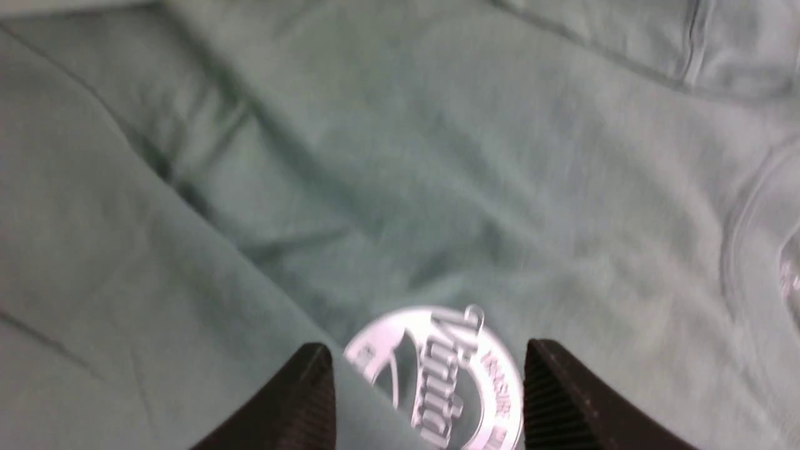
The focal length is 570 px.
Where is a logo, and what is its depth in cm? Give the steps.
Position in the image: (426, 354)
Endpoints: (409, 417), (494, 335)
Apparent size = √((494 − 409)² + (417 − 335)²) = 118 px
Actual size ≈ 5.1 cm
Distance from the camera = focal length × actual size / apparent size = 570 × 5.1 / 118 = 24.6 cm
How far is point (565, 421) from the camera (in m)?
0.092
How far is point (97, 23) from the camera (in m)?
0.270
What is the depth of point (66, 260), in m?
0.244
